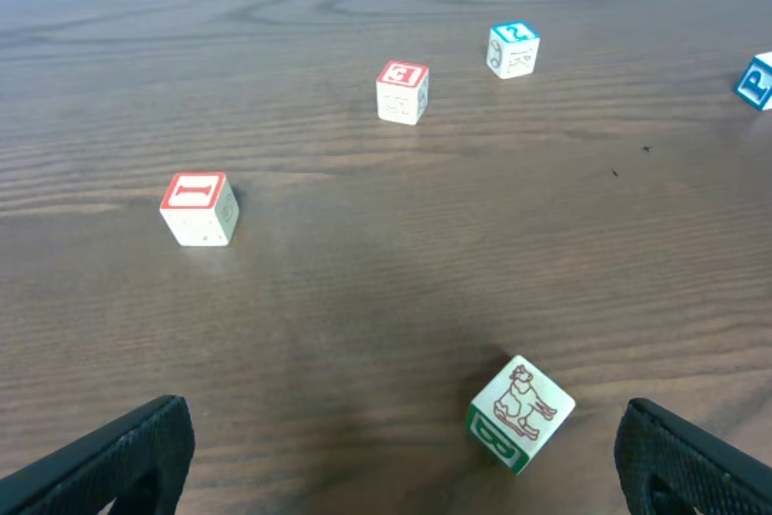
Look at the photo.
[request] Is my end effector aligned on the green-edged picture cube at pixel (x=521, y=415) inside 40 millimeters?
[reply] No.
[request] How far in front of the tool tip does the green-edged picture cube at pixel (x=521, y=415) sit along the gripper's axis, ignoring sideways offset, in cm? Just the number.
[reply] 6.2
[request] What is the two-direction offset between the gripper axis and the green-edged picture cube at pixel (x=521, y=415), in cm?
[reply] right 4.7, down 6.0
